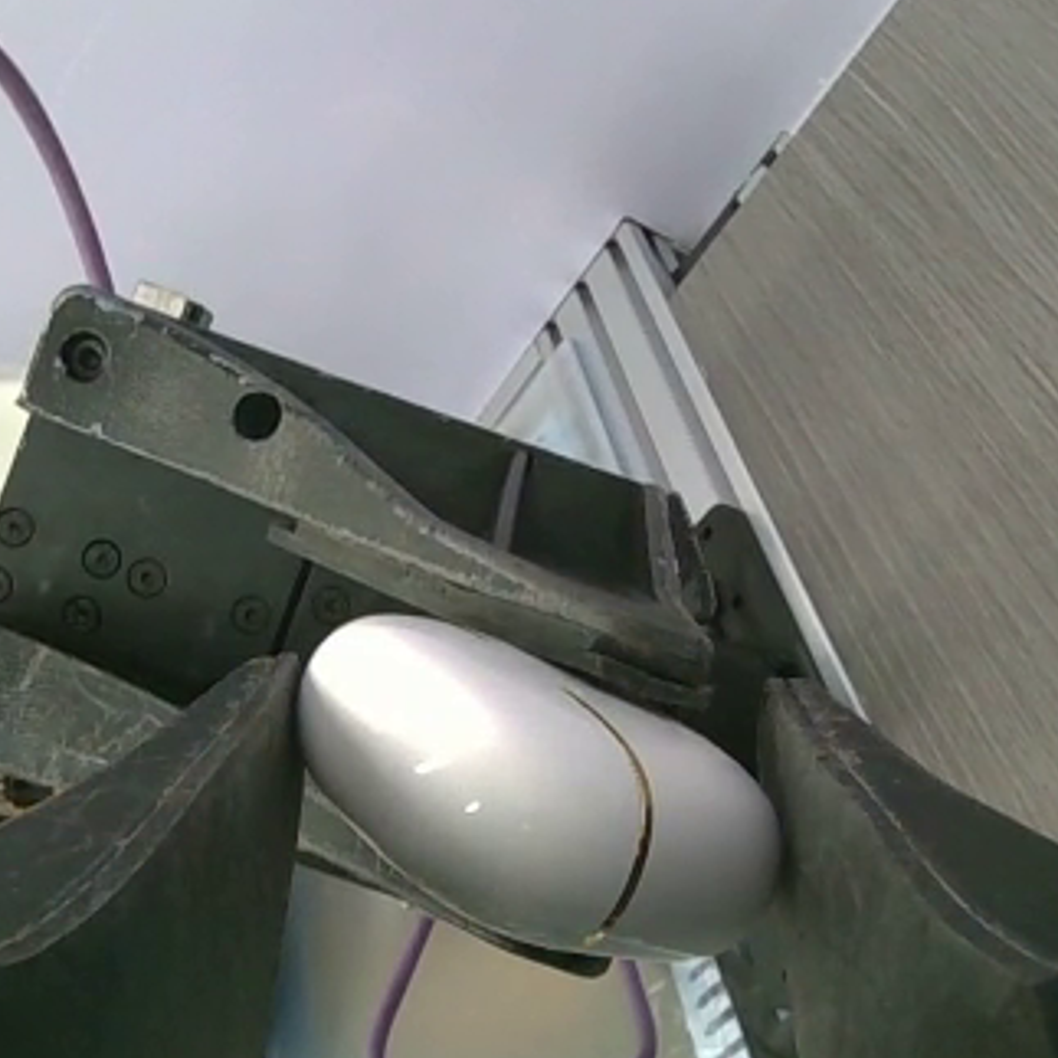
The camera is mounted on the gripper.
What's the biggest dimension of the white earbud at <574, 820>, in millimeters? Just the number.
51
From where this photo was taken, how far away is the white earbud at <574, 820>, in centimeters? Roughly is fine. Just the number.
12
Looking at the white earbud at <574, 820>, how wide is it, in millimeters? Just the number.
25
